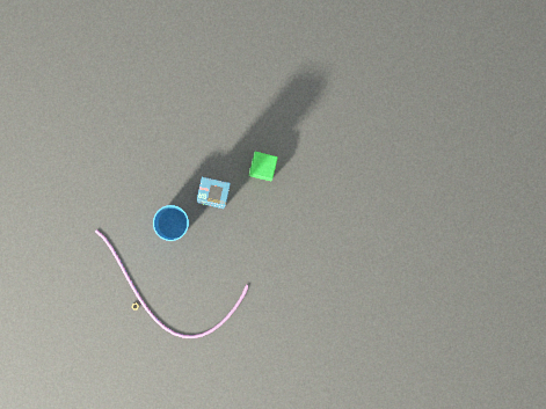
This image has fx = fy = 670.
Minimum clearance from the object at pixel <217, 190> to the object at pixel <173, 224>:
24 mm
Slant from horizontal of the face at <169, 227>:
1°
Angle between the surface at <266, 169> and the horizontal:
1°
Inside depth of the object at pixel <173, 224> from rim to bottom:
62 mm
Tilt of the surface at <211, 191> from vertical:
90°
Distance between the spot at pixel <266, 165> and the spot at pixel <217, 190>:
127 mm
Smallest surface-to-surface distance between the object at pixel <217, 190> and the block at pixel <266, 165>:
37 mm
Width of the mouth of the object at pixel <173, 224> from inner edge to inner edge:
47 mm
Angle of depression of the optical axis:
84°
